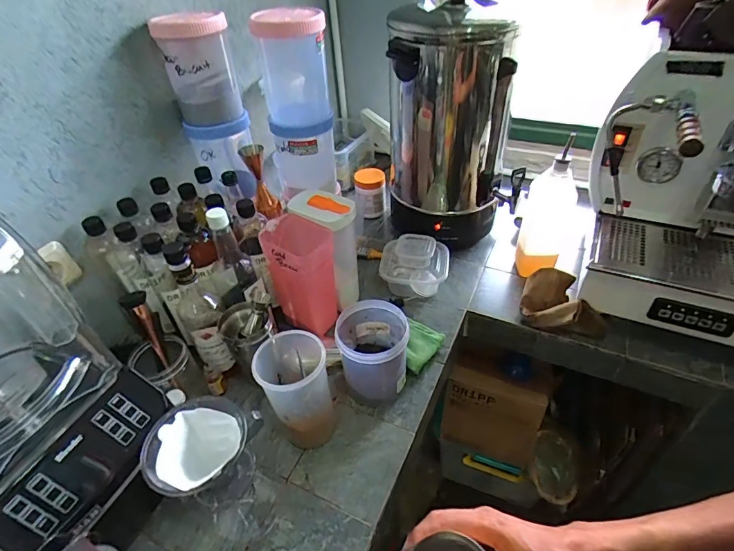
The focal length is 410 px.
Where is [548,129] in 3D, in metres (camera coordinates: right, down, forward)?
(0.518, -0.415, 1.176)

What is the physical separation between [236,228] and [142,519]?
472mm

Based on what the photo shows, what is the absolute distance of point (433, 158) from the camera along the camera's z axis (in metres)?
1.083

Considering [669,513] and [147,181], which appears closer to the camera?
[669,513]

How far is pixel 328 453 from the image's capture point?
65.4cm

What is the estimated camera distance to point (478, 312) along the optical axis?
855mm

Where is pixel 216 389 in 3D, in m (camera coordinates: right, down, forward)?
(-0.266, 0.201, 0.730)

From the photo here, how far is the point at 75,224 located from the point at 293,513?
58.2cm

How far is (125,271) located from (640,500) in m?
1.090

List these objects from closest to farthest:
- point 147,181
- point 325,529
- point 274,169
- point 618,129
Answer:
1. point 325,529
2. point 618,129
3. point 147,181
4. point 274,169

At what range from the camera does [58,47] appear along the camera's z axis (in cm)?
61.0

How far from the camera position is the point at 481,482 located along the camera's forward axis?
4.514 feet

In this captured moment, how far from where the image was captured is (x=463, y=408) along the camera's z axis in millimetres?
1081

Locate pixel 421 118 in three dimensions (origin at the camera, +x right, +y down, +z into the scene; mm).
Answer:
(124, -360, 944)

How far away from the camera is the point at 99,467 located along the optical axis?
49.9 cm

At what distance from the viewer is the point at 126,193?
76.2 centimetres

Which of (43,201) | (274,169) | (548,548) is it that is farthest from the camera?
(274,169)

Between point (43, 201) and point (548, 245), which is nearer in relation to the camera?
point (43, 201)

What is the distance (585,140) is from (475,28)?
606 mm

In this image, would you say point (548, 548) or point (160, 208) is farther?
point (160, 208)

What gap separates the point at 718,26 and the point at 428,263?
1.930 feet

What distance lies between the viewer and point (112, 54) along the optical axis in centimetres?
67.6

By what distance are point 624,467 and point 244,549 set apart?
0.808 meters
